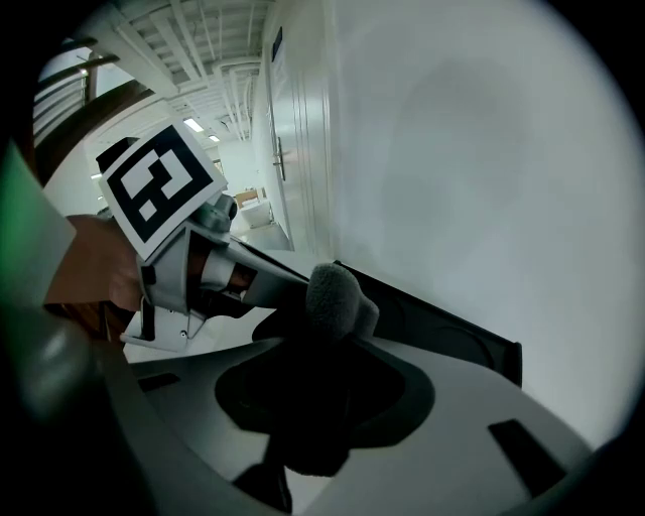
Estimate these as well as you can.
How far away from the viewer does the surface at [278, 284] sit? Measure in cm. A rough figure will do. 12 centimetres
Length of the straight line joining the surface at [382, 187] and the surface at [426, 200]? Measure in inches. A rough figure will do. 4 inches
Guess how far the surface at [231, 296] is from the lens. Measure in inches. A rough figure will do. 4 inches
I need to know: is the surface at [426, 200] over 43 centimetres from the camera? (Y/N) N
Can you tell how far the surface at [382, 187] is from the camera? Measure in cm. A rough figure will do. 29 centimetres
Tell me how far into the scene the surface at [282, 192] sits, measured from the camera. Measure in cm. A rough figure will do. 140 centimetres
